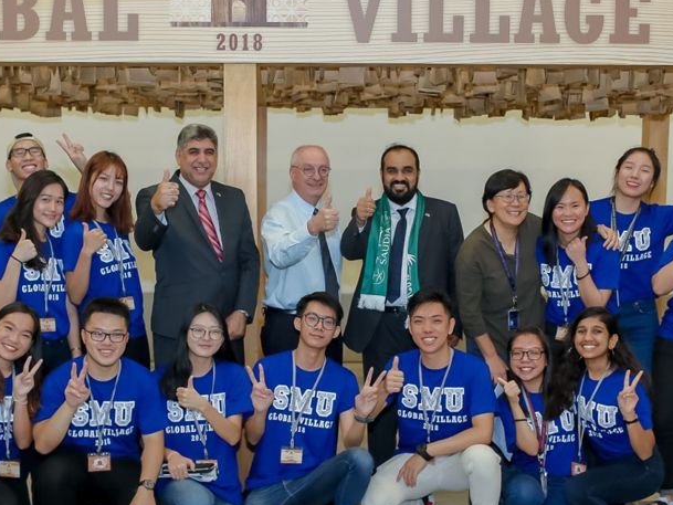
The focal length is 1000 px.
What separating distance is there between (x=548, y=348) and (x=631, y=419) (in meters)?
0.43

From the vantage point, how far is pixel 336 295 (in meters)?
4.83

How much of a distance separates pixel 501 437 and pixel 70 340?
197cm

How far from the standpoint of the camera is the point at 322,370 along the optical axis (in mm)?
4198

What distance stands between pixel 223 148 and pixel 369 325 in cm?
110

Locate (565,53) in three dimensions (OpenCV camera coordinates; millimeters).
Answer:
(1055, -917, 4700)

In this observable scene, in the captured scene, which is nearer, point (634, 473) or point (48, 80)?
point (634, 473)

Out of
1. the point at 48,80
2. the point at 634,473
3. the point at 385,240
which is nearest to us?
the point at 634,473

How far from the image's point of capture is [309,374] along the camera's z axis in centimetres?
418

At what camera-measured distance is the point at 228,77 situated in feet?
15.4

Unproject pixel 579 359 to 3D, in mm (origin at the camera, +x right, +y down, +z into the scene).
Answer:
(1012, 447, 4202)

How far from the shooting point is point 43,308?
4.40m

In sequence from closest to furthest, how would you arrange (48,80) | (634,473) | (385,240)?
(634,473) → (385,240) → (48,80)

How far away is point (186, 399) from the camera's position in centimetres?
391

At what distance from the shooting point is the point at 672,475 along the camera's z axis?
178 inches

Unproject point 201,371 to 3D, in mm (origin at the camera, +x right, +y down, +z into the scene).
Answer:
(-549, 486, 4057)

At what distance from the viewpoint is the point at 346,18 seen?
4.65 m

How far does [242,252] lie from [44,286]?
919 millimetres

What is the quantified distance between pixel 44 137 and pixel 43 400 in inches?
260

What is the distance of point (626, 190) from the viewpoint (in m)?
4.67

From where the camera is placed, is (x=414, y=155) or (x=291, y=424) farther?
(x=414, y=155)

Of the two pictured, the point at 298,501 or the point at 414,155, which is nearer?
the point at 298,501

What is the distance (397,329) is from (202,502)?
1.34 meters
